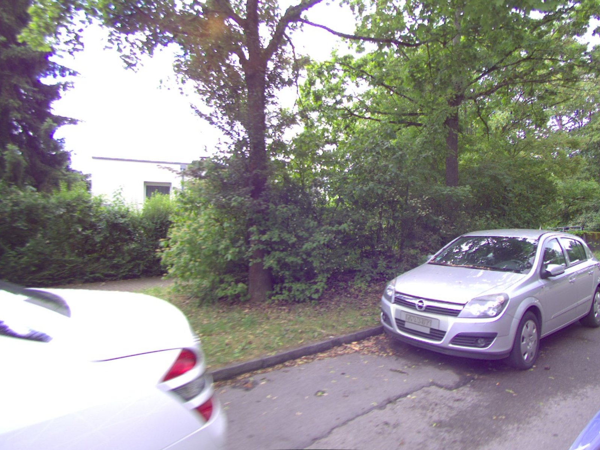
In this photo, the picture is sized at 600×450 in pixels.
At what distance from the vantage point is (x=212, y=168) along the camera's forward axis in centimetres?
598

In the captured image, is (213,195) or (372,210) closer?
(213,195)

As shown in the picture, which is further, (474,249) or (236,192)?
(236,192)

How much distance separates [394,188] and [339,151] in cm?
164

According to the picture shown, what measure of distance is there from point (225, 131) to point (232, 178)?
865 millimetres

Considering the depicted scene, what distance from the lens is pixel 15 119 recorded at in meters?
9.88

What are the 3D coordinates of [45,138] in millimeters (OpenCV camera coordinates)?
(-6554, -2165, 9908)

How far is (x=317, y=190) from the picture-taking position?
787cm

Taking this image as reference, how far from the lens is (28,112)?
10411 millimetres

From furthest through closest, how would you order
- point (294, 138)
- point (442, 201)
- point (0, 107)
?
point (0, 107) > point (442, 201) > point (294, 138)

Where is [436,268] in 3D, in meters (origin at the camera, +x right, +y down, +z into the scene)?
(1.78, 0.54, 4.79)

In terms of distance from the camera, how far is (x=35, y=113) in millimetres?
10700

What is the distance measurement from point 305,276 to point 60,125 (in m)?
8.73

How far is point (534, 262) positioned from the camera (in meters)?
4.39

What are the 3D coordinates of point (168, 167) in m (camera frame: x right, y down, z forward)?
(-2.15, -0.91, 6.21)

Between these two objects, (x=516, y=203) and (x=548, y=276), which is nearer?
(x=548, y=276)

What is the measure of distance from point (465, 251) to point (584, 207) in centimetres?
2432

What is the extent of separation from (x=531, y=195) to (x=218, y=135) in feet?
29.2

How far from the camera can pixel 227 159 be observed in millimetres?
6625

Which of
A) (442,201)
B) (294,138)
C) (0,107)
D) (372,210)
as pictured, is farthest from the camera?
(0,107)

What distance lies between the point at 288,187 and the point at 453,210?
3784 millimetres

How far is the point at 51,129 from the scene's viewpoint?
9.62 meters

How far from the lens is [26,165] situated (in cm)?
1005
